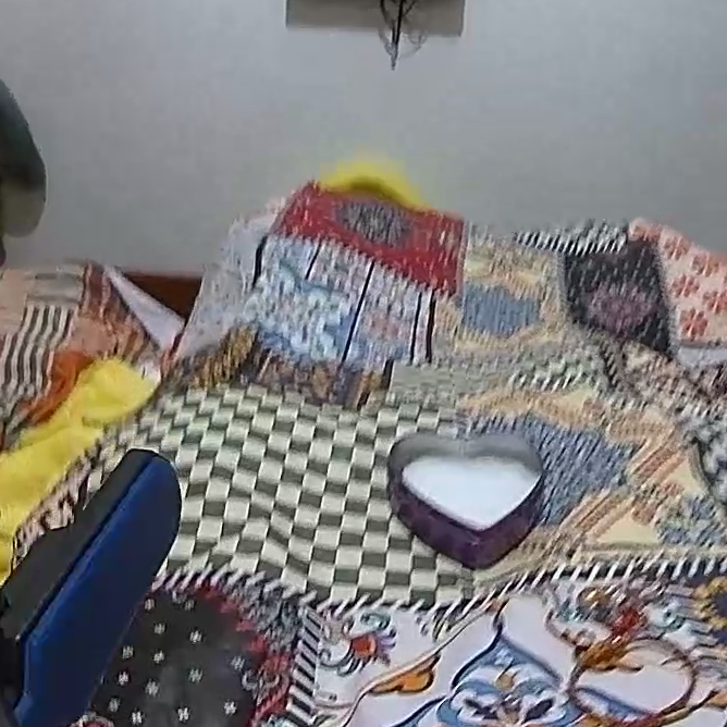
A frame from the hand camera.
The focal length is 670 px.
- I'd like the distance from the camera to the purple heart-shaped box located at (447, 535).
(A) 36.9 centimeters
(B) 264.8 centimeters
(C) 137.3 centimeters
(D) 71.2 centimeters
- A
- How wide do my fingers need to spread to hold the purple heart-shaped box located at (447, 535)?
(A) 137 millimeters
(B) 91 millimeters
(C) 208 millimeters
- B
